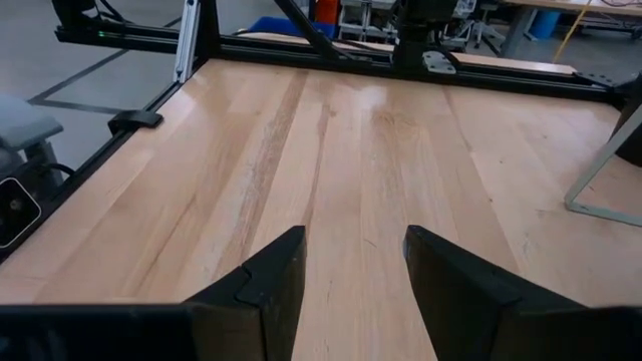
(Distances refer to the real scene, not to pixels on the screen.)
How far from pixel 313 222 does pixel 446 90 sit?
395 mm

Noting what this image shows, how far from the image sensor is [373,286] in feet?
0.85

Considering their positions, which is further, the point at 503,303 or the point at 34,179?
the point at 34,179

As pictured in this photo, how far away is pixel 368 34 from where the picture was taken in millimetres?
2193

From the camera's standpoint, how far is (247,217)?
306mm

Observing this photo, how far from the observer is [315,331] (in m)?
0.23

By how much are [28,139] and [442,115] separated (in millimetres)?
491

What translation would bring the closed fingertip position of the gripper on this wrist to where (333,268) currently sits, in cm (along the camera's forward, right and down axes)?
(16.1, -0.2, 5.2)

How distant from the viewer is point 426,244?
0.290ft

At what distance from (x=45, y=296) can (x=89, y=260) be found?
3.5cm

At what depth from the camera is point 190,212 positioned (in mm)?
306

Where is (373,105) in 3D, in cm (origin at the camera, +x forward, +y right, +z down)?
(50.2, 7.8, -12.0)

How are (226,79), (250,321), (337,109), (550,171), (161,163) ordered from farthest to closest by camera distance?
(226,79)
(337,109)
(550,171)
(161,163)
(250,321)

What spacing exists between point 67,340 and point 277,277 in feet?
0.12

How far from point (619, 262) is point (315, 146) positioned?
32.5 centimetres

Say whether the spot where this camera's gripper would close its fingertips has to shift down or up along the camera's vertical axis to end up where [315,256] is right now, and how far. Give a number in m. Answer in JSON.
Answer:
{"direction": "down", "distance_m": 0.044}

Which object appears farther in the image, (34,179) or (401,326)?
(34,179)

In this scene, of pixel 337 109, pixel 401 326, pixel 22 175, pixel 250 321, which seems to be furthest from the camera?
pixel 337 109

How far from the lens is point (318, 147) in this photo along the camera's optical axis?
1.320 ft

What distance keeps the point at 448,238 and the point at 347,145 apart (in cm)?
16.9

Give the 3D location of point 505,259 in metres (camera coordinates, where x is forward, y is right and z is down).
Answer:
(0.292, 0.164, 0.069)

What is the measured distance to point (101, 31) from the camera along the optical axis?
610 mm

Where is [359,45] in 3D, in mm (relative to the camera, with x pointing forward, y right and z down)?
(647, 73, -275)

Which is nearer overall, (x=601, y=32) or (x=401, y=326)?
(x=401, y=326)

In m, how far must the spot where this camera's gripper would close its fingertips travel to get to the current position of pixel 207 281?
0.18

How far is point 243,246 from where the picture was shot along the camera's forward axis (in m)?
0.28

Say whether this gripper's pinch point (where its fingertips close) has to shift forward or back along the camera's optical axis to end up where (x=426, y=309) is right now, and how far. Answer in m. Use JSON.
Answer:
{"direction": "back", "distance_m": 0.020}
